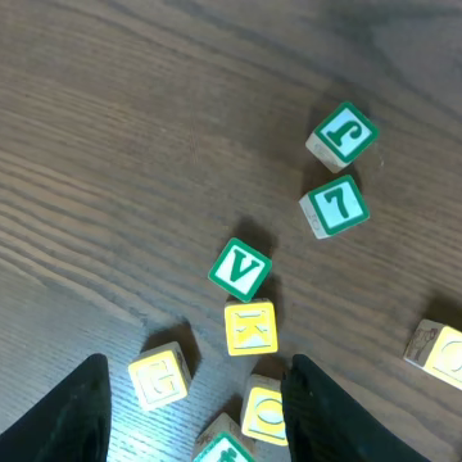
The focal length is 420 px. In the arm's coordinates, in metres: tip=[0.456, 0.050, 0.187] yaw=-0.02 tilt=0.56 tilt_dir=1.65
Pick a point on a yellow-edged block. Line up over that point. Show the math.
Yellow-edged block: pixel (159, 374)
Going straight down, the gripper lands at: (208, 309)
Gap right in the picture ~ -0.029 m
Gap up in the picture ~ -0.038 m
Picture right, in the arm's axes = (cos(yaw), sin(yaw)) = (cos(-0.02), sin(-0.02)) = (1.000, -0.020)
Picture up, in the arm's axes = (-sin(yaw), cos(yaw)) = (0.020, 1.000)
Move = gap right * picture right + gap up * picture up = -0.029 * (1.000, -0.020) + (-0.038) * (0.020, 1.000) = (-0.030, -0.037) m
New position = tip + move = (0.456, 0.050) + (-0.030, -0.037) = (0.426, 0.013) m
Length of the move = sqrt((-0.030)**2 + (-0.037)**2) = 0.048 m
Lined up to begin with (within 0.02 m)? 0.048 >= 0.02, so no
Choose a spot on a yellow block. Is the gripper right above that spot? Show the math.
Yellow block: pixel (248, 316)
Going straight down, the gripper lands at: (208, 309)
Gap right in the picture ~ 0.025 m
Gap up in the picture ~ 0.000 m
Picture right, in the arm's axes = (cos(yaw), sin(yaw)) = (cos(-0.02), sin(-0.02)) = (1.000, -0.020)
Picture up, in the arm's axes = (-sin(yaw), cos(yaw)) = (0.020, 1.000)
Move = gap right * picture right + gap up * picture up = 0.025 * (1.000, -0.020) + 0.000 * (0.020, 1.000) = (0.025, -0.001) m
New position = tip + move = (0.456, 0.050) + (0.025, -0.001) = (0.481, 0.049) m
Length of the move = sqrt(0.025**2 + (-0.001)**2) = 0.025 m
Lined up (within 0.02 m)? 0.025 >= 0.02, so no
